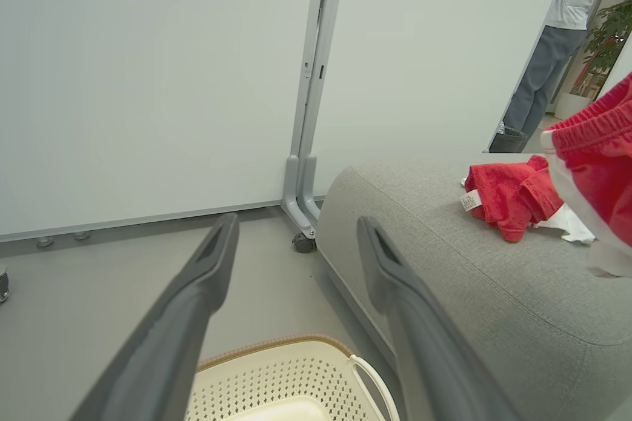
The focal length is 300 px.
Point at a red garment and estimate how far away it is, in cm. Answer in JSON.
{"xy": [518, 194], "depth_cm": 40.6}
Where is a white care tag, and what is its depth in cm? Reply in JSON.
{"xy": [469, 198], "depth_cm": 44.6}
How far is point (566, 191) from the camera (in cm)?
21.6
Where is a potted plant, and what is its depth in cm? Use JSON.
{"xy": [612, 43], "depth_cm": 289.2}
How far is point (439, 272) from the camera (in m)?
0.428
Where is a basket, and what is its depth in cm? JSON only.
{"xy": [280, 386], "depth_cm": 50.3}
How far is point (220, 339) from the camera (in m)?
0.617
